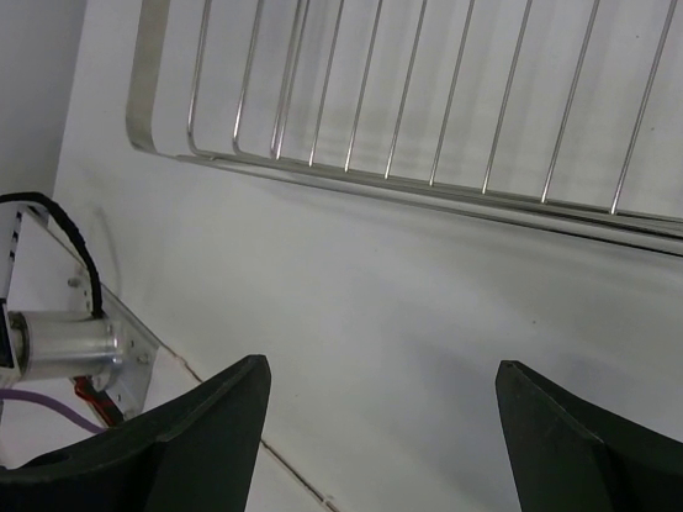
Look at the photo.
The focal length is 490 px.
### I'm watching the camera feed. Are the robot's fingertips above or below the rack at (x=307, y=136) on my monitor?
below

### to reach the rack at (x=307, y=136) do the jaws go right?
no

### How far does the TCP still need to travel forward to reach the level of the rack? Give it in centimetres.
22.4cm

